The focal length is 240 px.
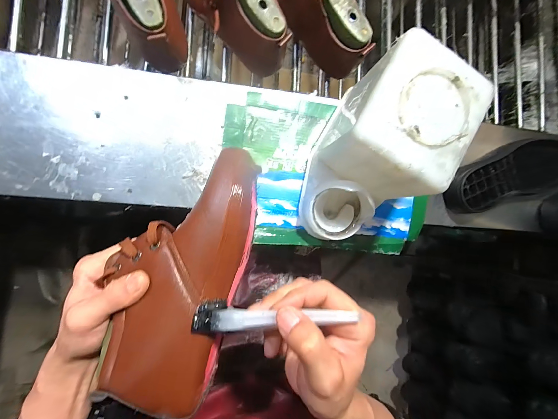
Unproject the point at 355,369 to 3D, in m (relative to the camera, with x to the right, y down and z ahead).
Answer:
(0.062, 0.128, 0.192)

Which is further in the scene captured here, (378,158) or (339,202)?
(339,202)

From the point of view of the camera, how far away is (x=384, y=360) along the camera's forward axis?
1.22 meters

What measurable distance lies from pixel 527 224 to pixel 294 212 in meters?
0.52

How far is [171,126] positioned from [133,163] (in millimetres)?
84

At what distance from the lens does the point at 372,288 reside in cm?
116.9

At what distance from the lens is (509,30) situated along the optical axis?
58.2 cm

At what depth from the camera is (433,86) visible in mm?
262

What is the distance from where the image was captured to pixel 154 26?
12.79 inches

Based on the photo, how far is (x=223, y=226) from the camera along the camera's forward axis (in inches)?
8.74

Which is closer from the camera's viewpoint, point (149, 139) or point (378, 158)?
point (378, 158)

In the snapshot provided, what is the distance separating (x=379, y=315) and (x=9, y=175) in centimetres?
135.4

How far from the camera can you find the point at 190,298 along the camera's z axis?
21.6cm

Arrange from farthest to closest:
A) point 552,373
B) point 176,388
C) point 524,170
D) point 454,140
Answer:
point 552,373 > point 524,170 > point 454,140 > point 176,388

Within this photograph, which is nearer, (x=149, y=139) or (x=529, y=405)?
(x=149, y=139)

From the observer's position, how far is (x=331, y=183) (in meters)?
0.34

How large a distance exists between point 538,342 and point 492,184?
54.5cm

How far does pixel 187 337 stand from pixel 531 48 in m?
1.08

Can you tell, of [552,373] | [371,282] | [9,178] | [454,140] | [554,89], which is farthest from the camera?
[371,282]

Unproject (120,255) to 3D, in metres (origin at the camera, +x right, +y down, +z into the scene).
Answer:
(-0.161, 0.046, 0.243)

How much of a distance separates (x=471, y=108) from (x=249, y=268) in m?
0.43

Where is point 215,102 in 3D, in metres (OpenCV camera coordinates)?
(-0.103, -0.174, 0.388)

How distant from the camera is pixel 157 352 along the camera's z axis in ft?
0.69
